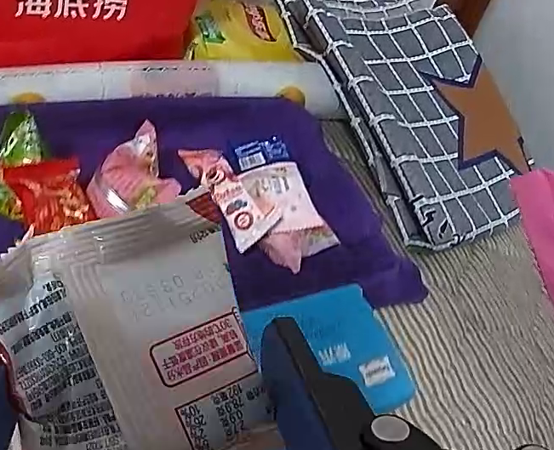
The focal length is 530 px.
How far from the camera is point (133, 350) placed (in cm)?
10.1

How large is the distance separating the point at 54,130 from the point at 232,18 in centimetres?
25.0

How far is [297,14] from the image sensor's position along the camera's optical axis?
54.3cm

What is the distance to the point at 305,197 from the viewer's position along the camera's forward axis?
0.398 metres

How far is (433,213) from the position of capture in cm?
45.4

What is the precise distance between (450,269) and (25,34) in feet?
1.428

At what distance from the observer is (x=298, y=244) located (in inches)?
15.14

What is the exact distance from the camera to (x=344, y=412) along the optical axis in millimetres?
85

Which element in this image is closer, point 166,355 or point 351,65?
point 166,355

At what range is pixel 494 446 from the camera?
0.369 metres

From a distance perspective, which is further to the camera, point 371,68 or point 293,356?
point 371,68

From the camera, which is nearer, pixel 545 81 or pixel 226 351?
pixel 226 351

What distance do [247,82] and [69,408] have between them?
0.407 m

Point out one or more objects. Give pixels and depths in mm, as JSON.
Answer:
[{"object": "blue pack", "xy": [360, 353], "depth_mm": 303}, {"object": "yellow chips bag", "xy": [241, 30], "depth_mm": 528}, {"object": "silver snack packet", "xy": [122, 353], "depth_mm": 100}]

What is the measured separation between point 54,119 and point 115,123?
0.051 m

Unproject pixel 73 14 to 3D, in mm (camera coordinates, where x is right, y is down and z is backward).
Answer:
(-163, -177, -386)

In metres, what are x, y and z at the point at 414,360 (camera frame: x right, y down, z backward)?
(0.112, 0.105, -0.394)

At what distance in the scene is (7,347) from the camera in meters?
0.091
